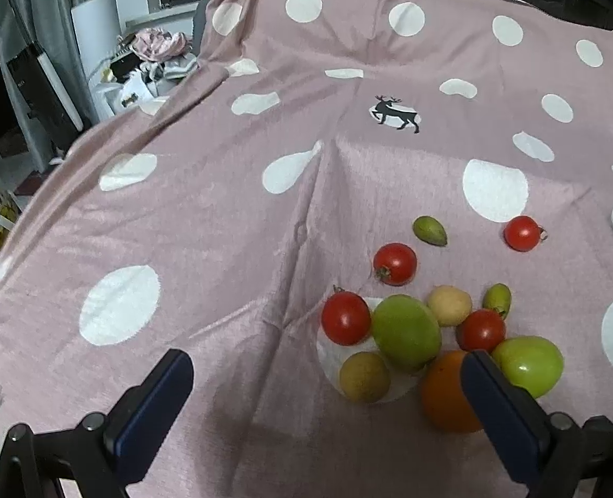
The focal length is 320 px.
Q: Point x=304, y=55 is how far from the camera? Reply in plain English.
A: 51.5 centimetres.
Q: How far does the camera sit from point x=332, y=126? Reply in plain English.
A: The camera is 33.7 centimetres from point x=332, y=126.
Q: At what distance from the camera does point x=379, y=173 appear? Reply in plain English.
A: It's about 26.5 centimetres away.
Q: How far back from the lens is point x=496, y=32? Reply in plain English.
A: 41.9 centimetres, roughly.
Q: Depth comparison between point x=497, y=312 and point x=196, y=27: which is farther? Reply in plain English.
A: The farther one is point x=196, y=27.
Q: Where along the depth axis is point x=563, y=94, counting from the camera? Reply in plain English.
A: About 40.4 centimetres from the camera.
